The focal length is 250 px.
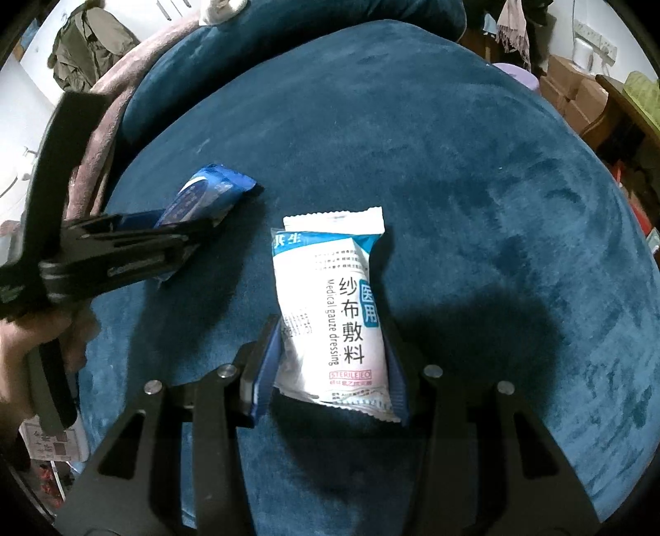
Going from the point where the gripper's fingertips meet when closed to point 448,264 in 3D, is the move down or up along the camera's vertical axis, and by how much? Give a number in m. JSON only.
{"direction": "up", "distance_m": 0.035}

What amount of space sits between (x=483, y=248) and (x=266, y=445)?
0.154m

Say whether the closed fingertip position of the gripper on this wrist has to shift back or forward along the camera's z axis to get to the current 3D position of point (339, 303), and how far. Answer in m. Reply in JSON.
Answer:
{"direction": "back", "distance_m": 0.034}

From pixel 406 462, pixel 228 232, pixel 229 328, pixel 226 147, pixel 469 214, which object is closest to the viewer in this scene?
pixel 406 462

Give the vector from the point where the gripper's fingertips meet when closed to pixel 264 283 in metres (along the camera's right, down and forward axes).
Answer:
(-0.039, -0.023, 0.022)

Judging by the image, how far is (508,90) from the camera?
14.5 cm

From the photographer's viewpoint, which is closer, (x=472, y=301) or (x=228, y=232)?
(x=472, y=301)

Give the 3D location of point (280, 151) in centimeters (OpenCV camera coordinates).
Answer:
(-4.1, -10.0, 21.1)

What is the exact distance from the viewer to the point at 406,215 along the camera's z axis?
13.6 cm

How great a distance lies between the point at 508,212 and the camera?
0.112 metres

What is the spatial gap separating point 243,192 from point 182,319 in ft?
0.367

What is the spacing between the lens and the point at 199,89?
0.396m

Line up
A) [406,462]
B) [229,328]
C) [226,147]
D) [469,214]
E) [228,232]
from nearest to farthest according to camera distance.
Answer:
[406,462]
[469,214]
[229,328]
[228,232]
[226,147]

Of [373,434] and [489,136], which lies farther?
[489,136]

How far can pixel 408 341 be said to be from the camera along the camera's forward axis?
0.353 ft

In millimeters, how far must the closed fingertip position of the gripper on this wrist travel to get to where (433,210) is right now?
88

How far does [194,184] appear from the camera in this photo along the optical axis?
0.639ft

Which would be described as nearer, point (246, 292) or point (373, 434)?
point (373, 434)

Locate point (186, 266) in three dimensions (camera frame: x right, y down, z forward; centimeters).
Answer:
(-11.5, 0.4, 18.7)

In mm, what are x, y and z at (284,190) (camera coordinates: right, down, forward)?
(-31, -54, 183)

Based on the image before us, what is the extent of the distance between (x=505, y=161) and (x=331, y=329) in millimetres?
149

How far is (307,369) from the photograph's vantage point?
92mm

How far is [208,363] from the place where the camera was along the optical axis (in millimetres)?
141

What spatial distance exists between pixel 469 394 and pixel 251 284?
0.435 ft

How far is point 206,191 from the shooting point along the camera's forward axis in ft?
0.613

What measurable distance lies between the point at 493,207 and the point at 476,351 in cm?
7.9

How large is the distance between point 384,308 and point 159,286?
193 mm
